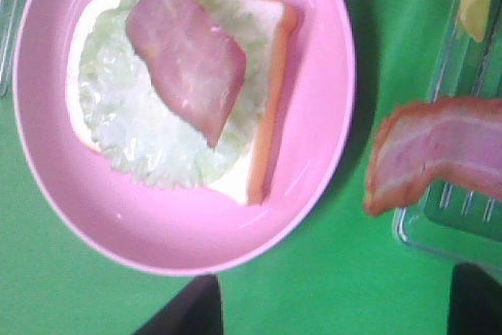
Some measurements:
Along its own axes, the gripper should go toward the pink meat strip seen at (195, 62) by 5.7 cm to the left and 3.6 cm up.
The pink meat strip seen at (195, 62) lies at roughly 23.4 cm from the camera.
